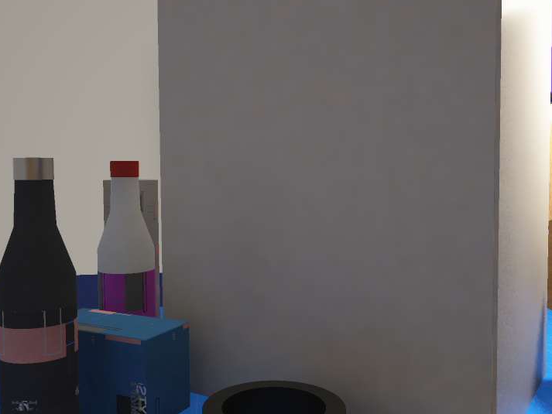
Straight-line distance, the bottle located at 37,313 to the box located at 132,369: 3.8 inches.
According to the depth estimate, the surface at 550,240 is 80.4 inches from the camera.
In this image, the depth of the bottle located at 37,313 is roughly 17.1 inches.
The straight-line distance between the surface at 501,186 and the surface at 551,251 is 71.6 inches.
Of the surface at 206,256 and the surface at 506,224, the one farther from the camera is the surface at 206,256.
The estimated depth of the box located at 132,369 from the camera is 19.2 inches.
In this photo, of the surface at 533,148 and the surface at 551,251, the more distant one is the surface at 551,251.
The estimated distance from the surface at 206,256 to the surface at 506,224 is 10.6 inches.
